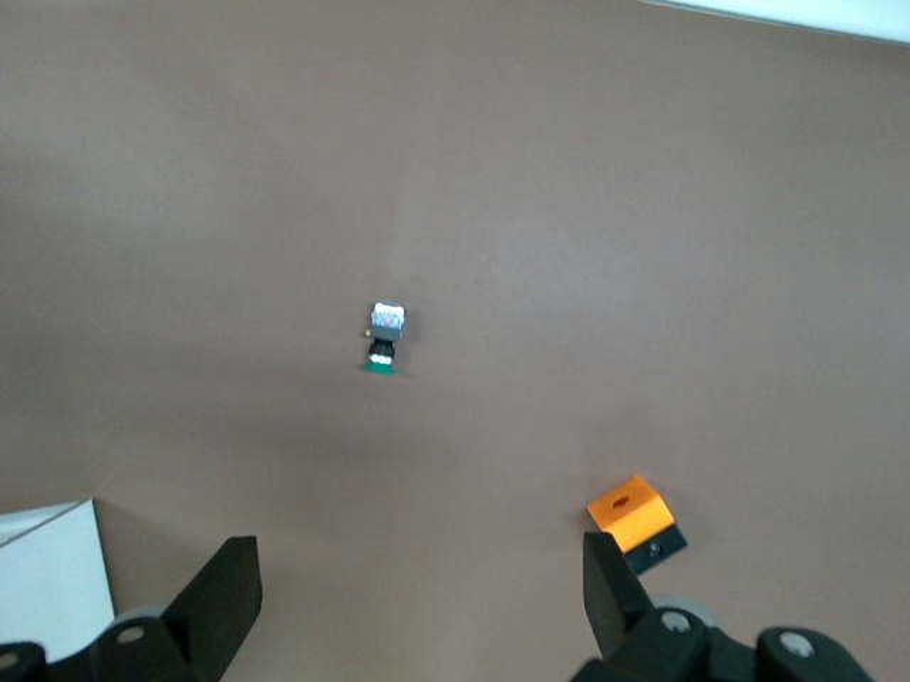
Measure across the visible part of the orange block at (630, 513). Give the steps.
Physical size ≈ 6.8 cm
Opposite edges: (615, 489), (647, 540)
Apparent size = √((647 − 615)² + (540 − 489)²) = 60 px
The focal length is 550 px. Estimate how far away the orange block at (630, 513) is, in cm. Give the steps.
Distance from the camera = focal length × physical size / apparent size = 550 × 6.8 / 60 = 62.3 cm
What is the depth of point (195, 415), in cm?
64.5
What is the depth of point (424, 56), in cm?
61.4
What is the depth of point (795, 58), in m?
0.61
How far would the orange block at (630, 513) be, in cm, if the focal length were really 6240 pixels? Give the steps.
Distance from the camera = focal length × physical size / apparent size = 6240 × 6.8 / 60 = 707.2 cm
